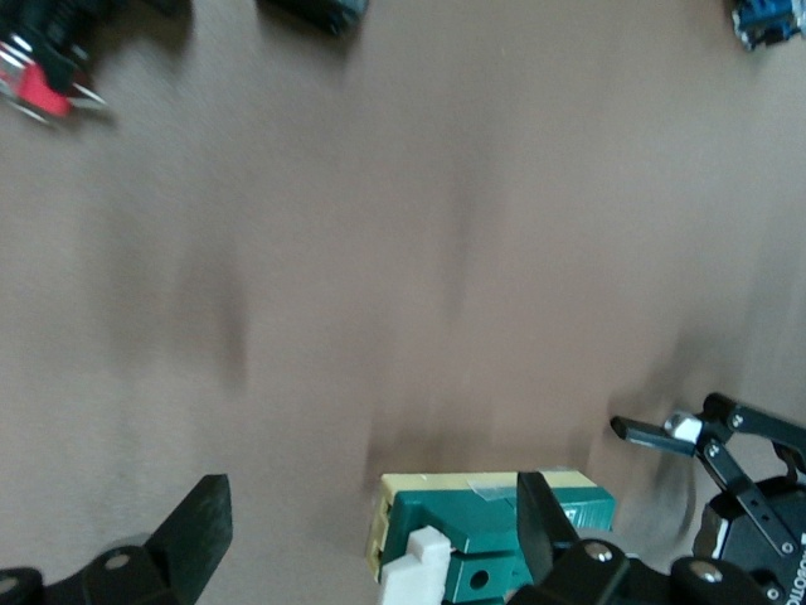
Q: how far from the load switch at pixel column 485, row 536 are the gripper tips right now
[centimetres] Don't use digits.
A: six centimetres
